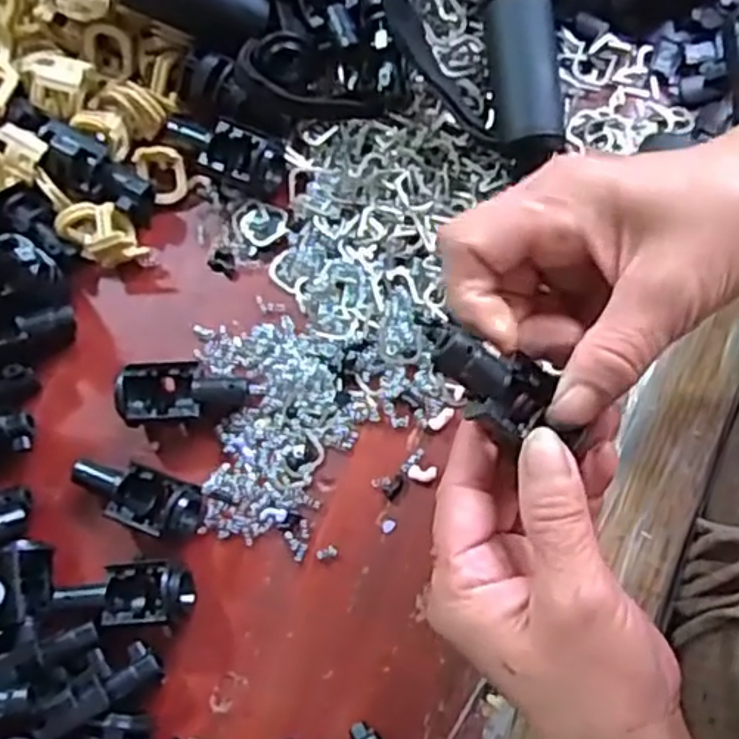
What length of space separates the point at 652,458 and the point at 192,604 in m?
0.199

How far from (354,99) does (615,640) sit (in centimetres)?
26.3

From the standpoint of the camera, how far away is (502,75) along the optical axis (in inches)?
14.66

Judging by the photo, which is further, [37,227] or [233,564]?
[37,227]

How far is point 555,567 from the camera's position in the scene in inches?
8.84

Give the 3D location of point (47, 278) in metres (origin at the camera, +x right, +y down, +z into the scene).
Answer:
(-0.137, -0.037, 0.377)

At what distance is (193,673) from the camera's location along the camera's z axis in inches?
13.31

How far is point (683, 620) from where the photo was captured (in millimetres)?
299

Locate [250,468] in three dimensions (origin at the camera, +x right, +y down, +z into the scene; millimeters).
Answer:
(-51, 44, 359)

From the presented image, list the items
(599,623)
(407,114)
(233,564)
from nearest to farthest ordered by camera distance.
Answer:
(599,623) → (233,564) → (407,114)

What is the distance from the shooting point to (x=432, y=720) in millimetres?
318

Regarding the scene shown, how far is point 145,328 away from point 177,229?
49 mm

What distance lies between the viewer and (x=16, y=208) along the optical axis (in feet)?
1.291

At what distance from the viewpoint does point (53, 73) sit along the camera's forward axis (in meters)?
0.395

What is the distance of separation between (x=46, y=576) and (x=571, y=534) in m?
0.238

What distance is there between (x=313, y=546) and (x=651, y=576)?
14.0cm

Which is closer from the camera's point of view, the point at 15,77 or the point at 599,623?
the point at 599,623

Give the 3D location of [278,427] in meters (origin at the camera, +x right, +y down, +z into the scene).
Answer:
(-0.039, 0.027, 0.362)

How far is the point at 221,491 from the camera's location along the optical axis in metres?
0.358

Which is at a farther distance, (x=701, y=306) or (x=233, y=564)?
(x=233, y=564)

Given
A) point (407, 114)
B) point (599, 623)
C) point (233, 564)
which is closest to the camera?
point (599, 623)

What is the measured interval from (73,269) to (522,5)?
22.9 cm

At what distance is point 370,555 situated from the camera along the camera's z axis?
344mm
